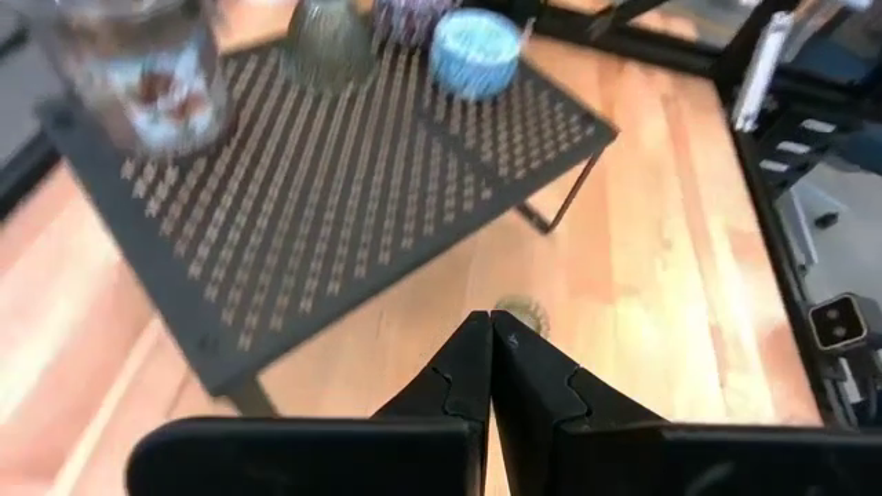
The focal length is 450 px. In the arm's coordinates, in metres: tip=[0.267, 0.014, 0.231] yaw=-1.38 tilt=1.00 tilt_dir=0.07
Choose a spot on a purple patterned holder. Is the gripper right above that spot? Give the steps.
Purple patterned holder: pixel (411, 28)
Spot straight below the gripper: (394, 490)
Offset right in the picture ≈ -0.022 m (measured in the arm's xy plane; from this camera angle, the point appears right of the landing spot)
Offset up in the picture ≈ 0.279 m
Picture right, in the arm's axes = (cos(yaw), sin(yaw)) = (cos(-1.38), sin(-1.38)) = (0.190, -0.982)
Picture up, in the arm's axes = (-sin(yaw), cos(yaw)) = (0.982, 0.190)
Move = offset right × picture right + offset up × picture up = -0.022 × (0.190, -0.982) + 0.279 × (0.982, 0.190) = (0.270, 0.075) m
New position = tip + move = (0.267, 0.014) + (0.270, 0.075) = (0.537, 0.089) m
Distance to move = √(0.270² + 0.075²) = 0.280 m
Lined up (within 0.02 m)? 0.280 ≥ 0.02, so no
